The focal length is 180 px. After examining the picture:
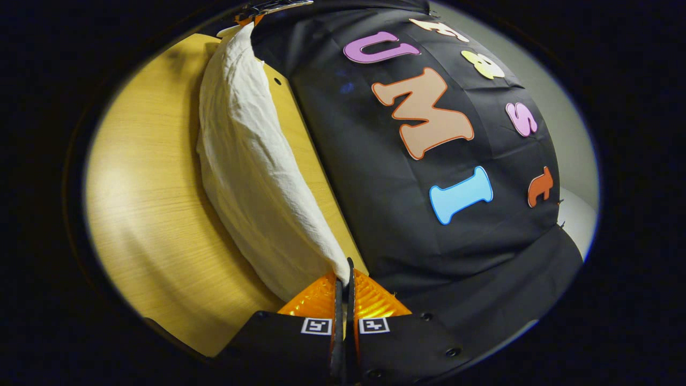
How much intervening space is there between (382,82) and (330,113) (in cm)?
26.6

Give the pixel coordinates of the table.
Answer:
(150, 187)

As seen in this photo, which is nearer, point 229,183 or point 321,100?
point 229,183

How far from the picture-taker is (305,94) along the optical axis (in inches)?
24.31

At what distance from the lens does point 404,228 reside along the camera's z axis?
612 millimetres

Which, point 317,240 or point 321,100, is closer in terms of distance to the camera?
point 317,240

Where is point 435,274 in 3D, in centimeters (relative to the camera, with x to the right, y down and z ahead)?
(41.2, 39.2, 61.8)

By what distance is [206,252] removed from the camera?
14.3 cm

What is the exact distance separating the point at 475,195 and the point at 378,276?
56.9 cm

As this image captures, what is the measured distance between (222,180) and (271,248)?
3.46 inches

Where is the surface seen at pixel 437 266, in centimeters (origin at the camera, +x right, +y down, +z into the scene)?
(40.1, 33.4, 60.4)

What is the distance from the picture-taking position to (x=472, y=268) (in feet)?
1.874

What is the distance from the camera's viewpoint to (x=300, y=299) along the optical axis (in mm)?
82

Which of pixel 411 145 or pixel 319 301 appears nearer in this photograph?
pixel 319 301

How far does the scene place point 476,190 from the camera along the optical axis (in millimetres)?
535

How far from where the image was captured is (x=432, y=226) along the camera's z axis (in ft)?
1.939

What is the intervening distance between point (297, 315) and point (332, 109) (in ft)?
2.387

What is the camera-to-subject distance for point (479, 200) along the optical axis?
21.09 inches
